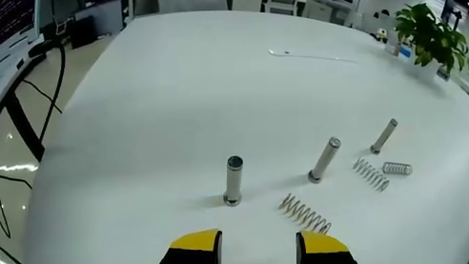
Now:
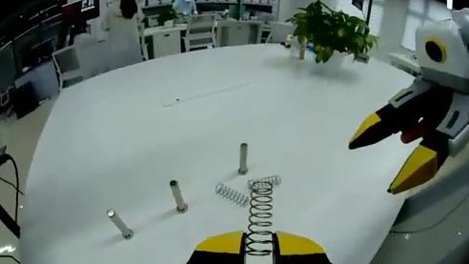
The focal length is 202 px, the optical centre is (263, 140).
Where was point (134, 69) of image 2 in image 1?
[223, 14]
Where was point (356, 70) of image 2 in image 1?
[441, 84]
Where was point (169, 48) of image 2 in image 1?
[247, 10]
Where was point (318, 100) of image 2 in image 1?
[419, 102]
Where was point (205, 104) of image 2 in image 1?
[316, 67]
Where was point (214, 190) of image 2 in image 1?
[345, 164]
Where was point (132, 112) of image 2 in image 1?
[229, 51]
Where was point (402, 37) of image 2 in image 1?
out of view
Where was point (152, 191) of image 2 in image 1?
[267, 145]
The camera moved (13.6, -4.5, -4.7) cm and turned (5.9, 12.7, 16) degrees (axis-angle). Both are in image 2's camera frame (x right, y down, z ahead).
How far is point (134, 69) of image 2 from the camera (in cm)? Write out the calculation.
In image 1: (223, 14)
Lens distortion: too large to triangulate
Estimated depth ≈ 78.2 cm
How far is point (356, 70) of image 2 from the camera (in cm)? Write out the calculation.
In image 1: (441, 84)
Lens distortion: too large to triangulate
Estimated depth ≈ 105.6 cm
